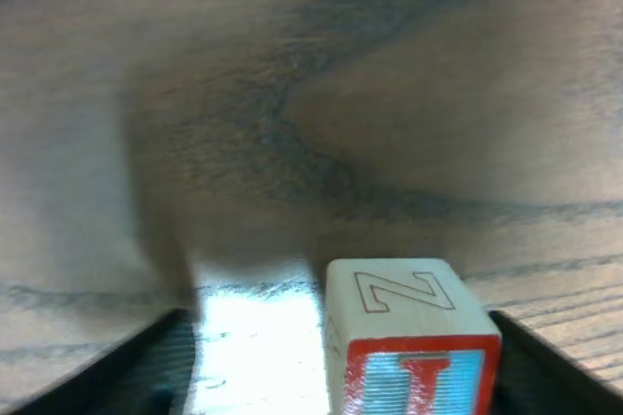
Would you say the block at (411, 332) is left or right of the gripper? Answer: right
